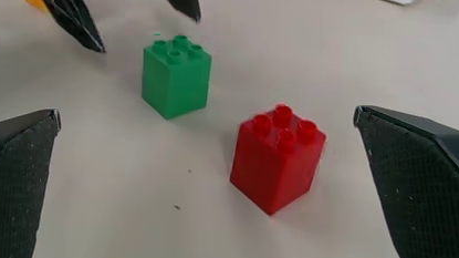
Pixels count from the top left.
**Based on the image, is the green cube at pixel column 177, row 65 more than 10 centimeters across?
A: No
B: Yes**
A

**Which side of the image would the red cube at pixel column 280, row 146 move toward on its way to the green cube at pixel column 177, row 65, the left or the right?
A: left
B: right**
A

**Direction in the image for moving the red cube at pixel column 280, row 146 to the green cube at pixel column 177, row 65? Pick up or down.
A: up
B: down**
A

